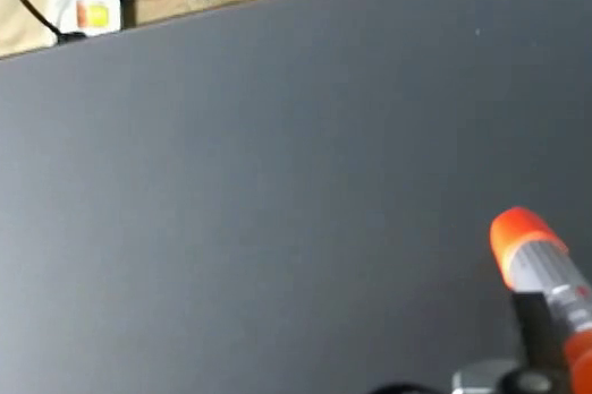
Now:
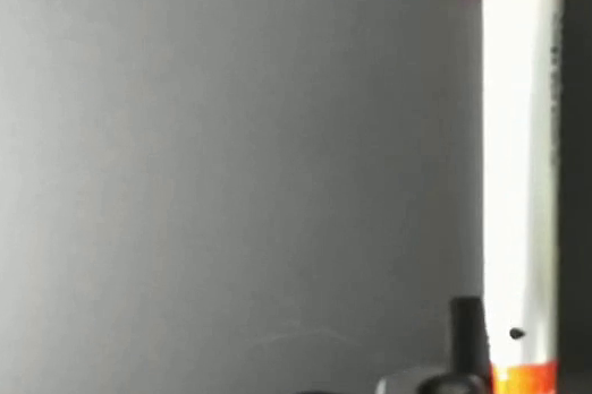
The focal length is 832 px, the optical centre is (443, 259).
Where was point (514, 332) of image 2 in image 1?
out of view
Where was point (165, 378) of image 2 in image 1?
out of view
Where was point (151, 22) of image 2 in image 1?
[192, 356]
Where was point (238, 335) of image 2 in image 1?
out of view
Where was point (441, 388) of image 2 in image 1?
on the gripper
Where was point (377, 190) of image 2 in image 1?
out of view
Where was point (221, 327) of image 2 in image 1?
out of view
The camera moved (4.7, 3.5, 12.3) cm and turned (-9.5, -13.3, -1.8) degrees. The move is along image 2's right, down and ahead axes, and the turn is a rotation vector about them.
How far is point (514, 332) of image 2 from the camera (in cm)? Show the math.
Match in image 1: out of view, so can't triangulate
Depth by eye: about 19.0 cm
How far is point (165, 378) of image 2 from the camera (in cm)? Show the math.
Match in image 1: out of view, so can't triangulate
Depth by eye: about 20.2 cm
